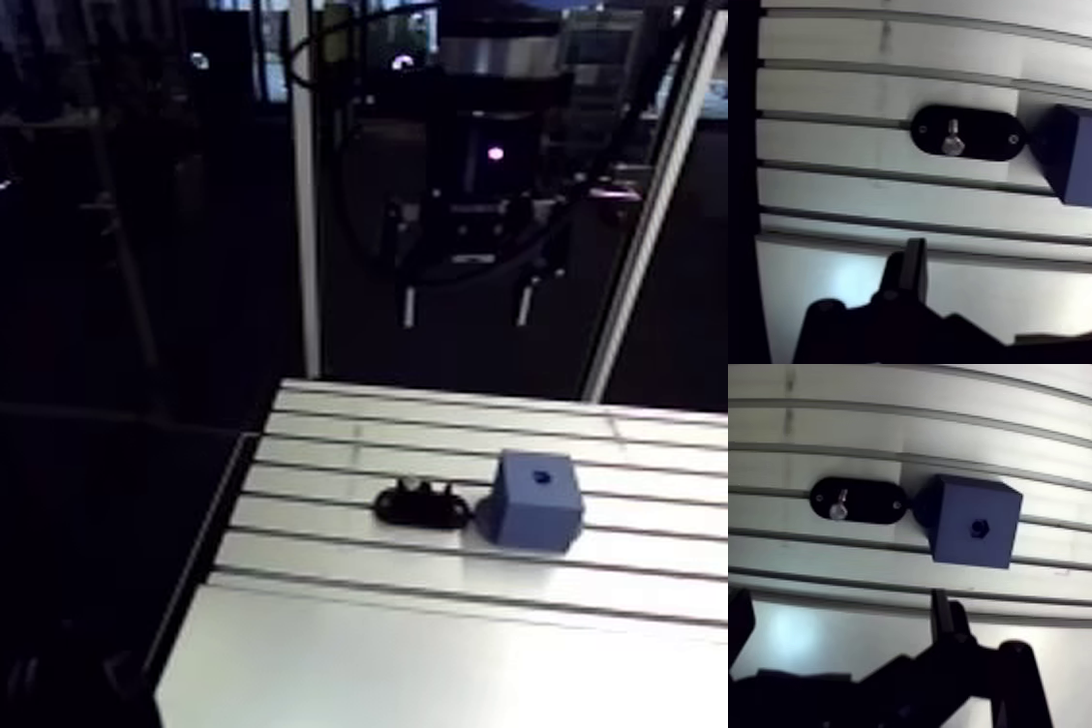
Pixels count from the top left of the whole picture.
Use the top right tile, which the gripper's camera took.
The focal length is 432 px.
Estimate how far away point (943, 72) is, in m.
0.38
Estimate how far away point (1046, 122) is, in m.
0.39
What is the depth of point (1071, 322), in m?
0.46
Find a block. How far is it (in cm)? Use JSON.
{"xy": [1090, 179], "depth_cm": 33.9}
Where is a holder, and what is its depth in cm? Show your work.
Location: (990, 136)
Edges: (962, 157), (967, 107)
Span in pixels = sqrt((967 - 962)^2 + (157 - 107)^2) = 50 px
Real span: about 4.5 cm
Depth = focal length * real span / span in pixels = 432 * 4.5 / 50 = 38.9 cm
